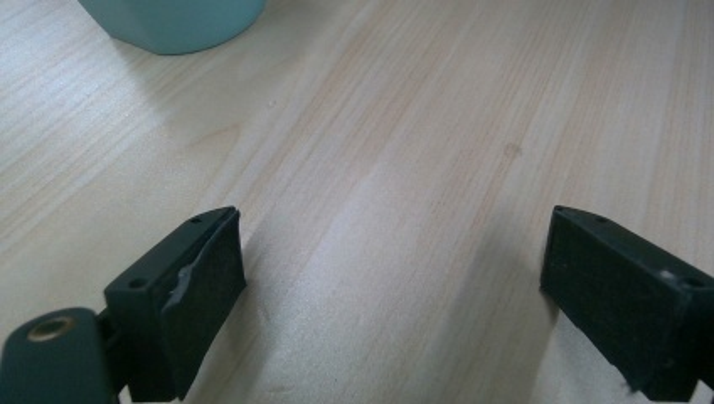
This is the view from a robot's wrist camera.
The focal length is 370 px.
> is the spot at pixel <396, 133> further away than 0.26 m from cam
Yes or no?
No
